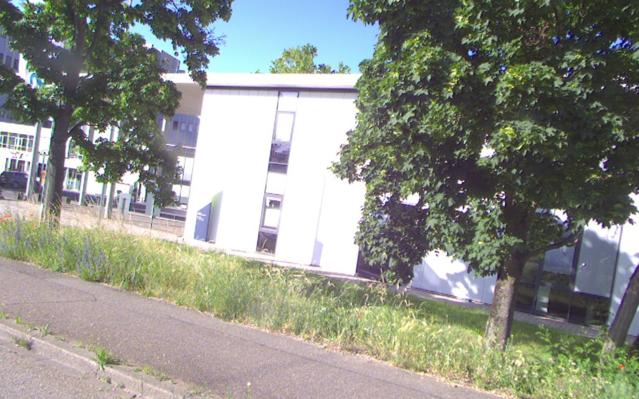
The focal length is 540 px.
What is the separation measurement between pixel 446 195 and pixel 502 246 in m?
1.77

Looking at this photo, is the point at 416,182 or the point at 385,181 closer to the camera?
the point at 416,182

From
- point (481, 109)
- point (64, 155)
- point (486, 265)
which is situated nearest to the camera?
point (481, 109)

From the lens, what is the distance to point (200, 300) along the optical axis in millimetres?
7665

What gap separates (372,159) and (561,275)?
15.5m

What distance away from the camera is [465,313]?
16479 millimetres

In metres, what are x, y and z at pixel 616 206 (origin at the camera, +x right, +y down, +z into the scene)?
(3.22, 0.07, 5.93)

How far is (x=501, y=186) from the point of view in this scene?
26.0ft

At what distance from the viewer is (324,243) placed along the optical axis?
78.8 ft

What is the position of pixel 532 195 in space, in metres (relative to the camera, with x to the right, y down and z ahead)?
(2.77, -0.05, 7.08)

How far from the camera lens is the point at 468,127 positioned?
6.88 m

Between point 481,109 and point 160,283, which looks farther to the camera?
point 160,283

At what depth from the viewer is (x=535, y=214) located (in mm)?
8925

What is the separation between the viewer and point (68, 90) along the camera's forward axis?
1443 cm

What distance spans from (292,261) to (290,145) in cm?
522

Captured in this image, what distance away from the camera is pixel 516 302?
8.98m

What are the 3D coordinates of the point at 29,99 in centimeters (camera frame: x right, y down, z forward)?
(-789, -261, 1456)

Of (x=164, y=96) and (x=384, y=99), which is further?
(x=164, y=96)

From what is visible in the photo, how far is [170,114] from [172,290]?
314 inches

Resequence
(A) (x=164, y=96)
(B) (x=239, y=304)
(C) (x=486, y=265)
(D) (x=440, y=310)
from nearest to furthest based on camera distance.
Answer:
(B) (x=239, y=304) → (C) (x=486, y=265) → (A) (x=164, y=96) → (D) (x=440, y=310)

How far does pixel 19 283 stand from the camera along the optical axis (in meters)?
7.65

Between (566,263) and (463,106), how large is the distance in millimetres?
15276

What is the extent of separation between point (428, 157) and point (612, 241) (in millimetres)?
14573
